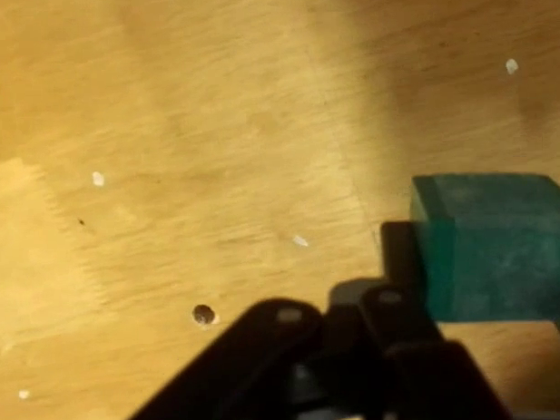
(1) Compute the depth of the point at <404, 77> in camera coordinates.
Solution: 0.227 m
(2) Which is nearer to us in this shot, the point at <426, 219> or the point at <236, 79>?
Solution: The point at <426, 219>
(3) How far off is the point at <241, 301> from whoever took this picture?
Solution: 0.277 m
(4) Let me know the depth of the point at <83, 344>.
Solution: 0.306 m
